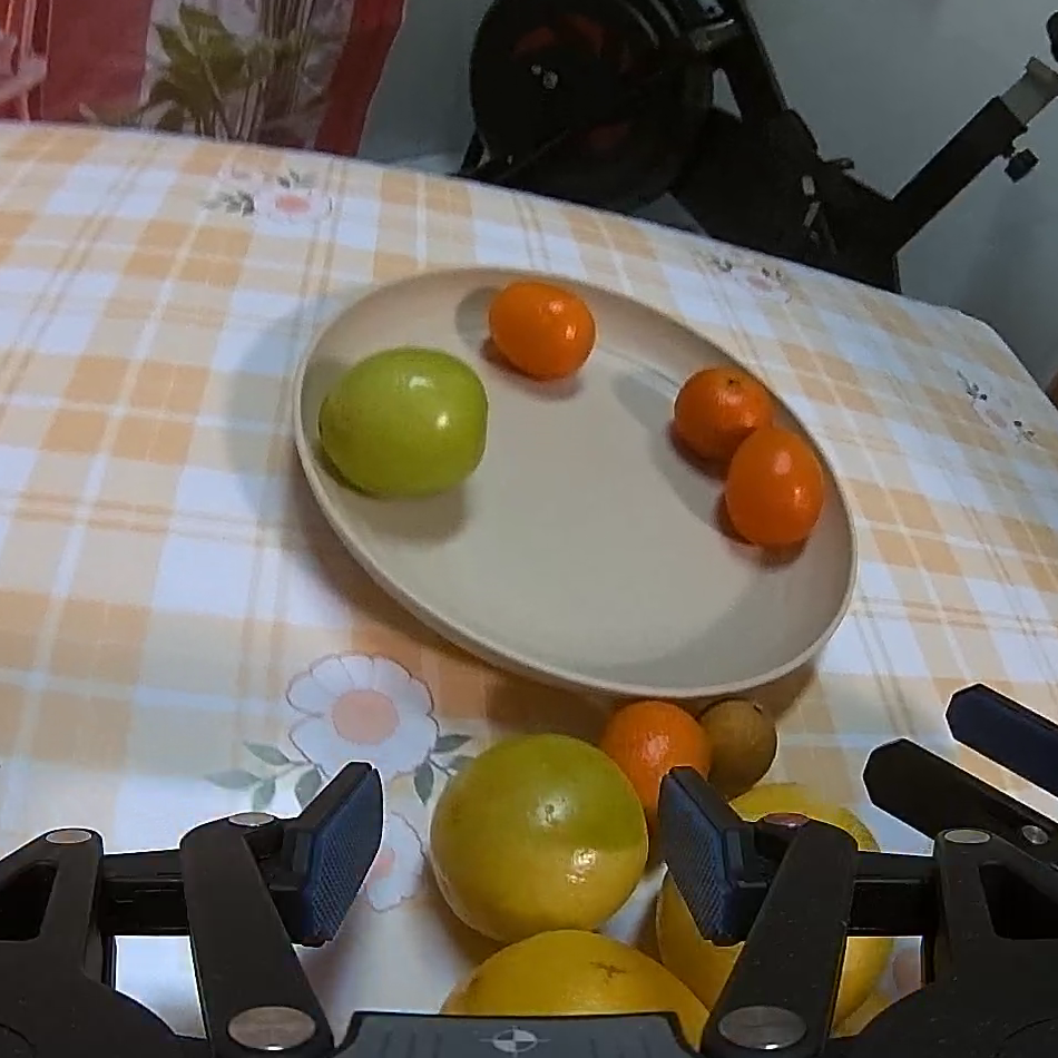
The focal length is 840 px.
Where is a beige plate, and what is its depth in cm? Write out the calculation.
Location: (586, 562)
Edge pixels: (309, 353), (839, 618)
Size in the image = √((839 − 309)² + (618 − 353)²) = 593 px
Actual size ≈ 18.8 cm
Depth = focal length × actual size ÷ size in the image = 840 × 18.8 ÷ 593 = 26.6 cm
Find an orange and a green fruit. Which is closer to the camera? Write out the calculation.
Orange: at (542, 326), depth ≈ 29.5 cm
Green fruit: at (400, 427), depth ≈ 22.5 cm
Comparison: 22.5 < 29.5
Closer: green fruit
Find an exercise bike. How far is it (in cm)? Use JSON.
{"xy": [598, 60], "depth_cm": 113.5}
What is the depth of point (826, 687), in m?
0.27
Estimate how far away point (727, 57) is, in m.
1.04
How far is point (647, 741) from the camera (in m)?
0.19
